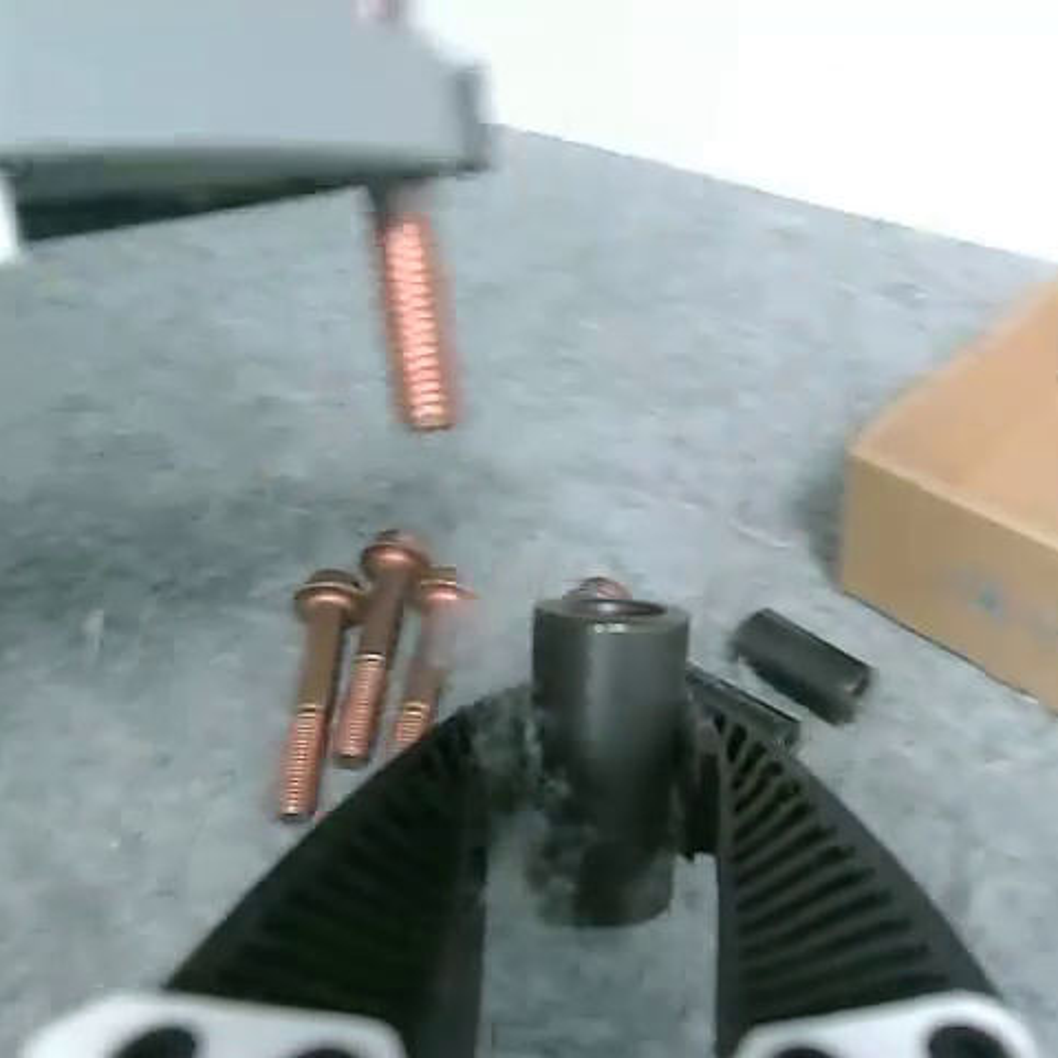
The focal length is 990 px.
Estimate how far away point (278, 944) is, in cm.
8.1
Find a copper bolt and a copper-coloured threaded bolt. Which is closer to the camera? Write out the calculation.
Copper bolt: pixel (331, 596), depth: about 28.0 cm
Copper-coloured threaded bolt: pixel (415, 307), depth: about 12.9 cm
Compare the depths: 12.9 < 28.0
Closer to the camera: copper-coloured threaded bolt
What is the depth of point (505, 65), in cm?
58.3
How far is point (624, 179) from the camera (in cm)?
53.8
